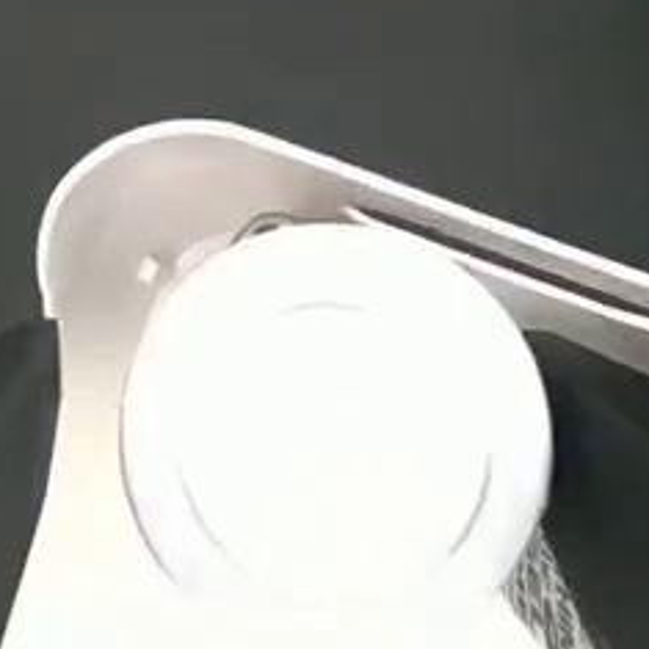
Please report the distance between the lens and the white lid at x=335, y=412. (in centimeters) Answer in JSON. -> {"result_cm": 8.6}
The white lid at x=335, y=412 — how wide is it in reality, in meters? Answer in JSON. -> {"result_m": 0.042}
